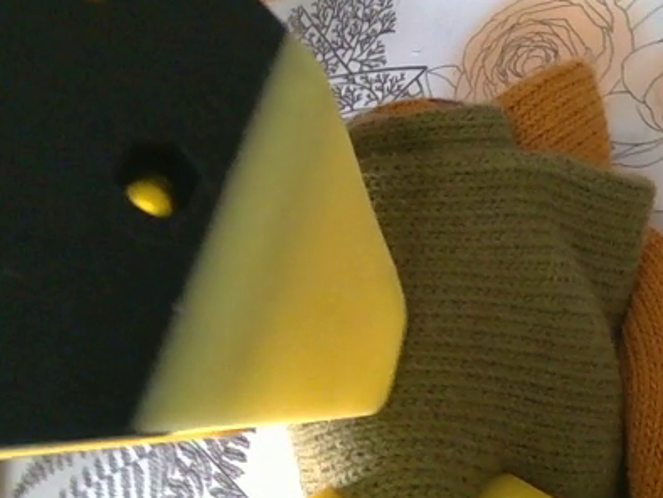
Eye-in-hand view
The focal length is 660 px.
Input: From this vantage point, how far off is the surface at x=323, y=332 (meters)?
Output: Estimated at 0.061 meters.
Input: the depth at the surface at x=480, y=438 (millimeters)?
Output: 83 millimeters or so.
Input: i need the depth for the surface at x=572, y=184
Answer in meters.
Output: I'd say 0.096 meters.
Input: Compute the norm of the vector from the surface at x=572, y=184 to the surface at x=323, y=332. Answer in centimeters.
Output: Looks like 5.4 centimeters.
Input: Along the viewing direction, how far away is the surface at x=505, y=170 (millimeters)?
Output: Close to 93 millimeters.
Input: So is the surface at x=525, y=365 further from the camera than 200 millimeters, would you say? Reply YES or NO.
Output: NO
